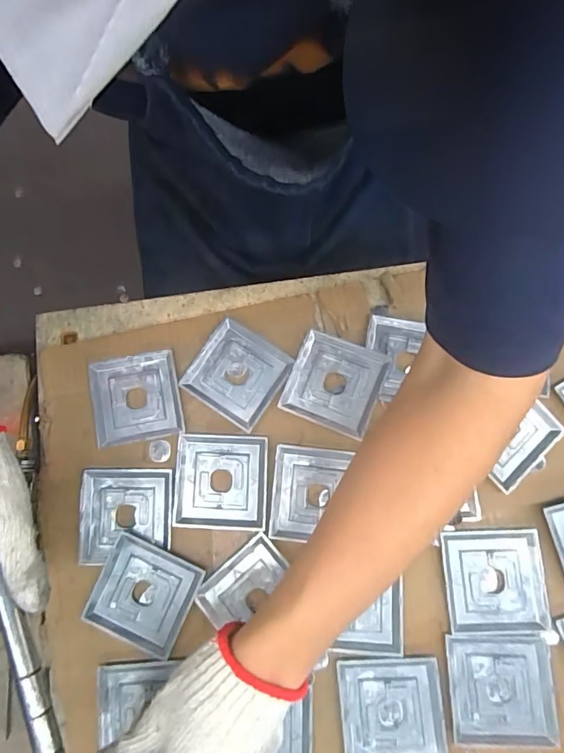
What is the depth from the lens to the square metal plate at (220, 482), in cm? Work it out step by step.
Edges: (218, 435), (218, 529)
True size across the line of sight ~ 9.4 cm
Size in the image = 529 - 435 = 94 px
Focal length ~ 450 px
Distance from the camera = focal length * true size / size in the image = 450 * 9.4 / 94 = 45.0 cm
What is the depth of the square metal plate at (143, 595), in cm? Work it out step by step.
Edges: (169, 551), (124, 641)
True size across the line of sight ~ 9.5 cm
Size in the image = sqrt((169 - 124)**2 + (641 - 551)**2) = 101 px
Distance from the camera = focal length * true size / size in the image = 450 * 9.5 / 101 = 42.3 cm
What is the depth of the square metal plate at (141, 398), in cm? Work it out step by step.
Edges: (91, 406), (178, 392)
True size across the line of sight ~ 9.1 cm
Size in the image = sqrt((178 - 91)**2 + (406 - 392)**2) = 88 px
Distance from the camera = focal length * true size / size in the image = 450 * 9.1 / 88 = 46.5 cm
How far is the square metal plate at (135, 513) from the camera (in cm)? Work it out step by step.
Edges: (100, 468), (100, 566)
True size across the line of sight ~ 9.6 cm
Size in the image = 566 - 468 = 98 px
Distance from the camera = focal length * true size / size in the image = 450 * 9.6 / 98 = 44.1 cm
